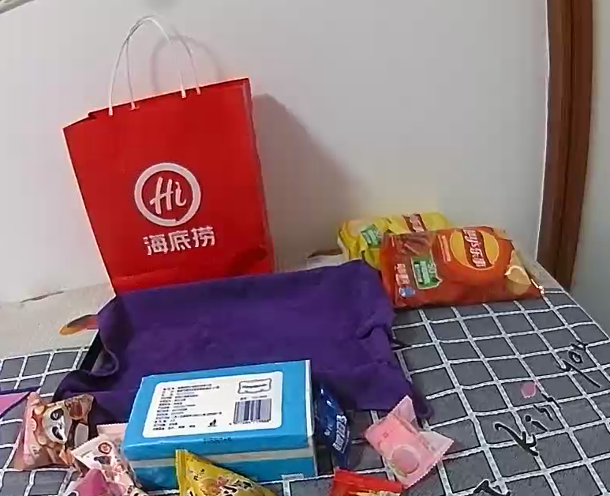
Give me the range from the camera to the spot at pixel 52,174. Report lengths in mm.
I'd estimate 676 millimetres.

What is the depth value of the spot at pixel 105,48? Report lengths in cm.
Somewhere near 61.4 centimetres.

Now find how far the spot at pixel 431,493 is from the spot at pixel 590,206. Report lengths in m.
It comes to 0.576 metres.

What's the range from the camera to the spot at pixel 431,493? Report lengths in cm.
The depth is 33.6 centimetres.

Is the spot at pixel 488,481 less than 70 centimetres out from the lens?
Yes.

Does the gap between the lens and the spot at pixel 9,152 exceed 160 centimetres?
No.

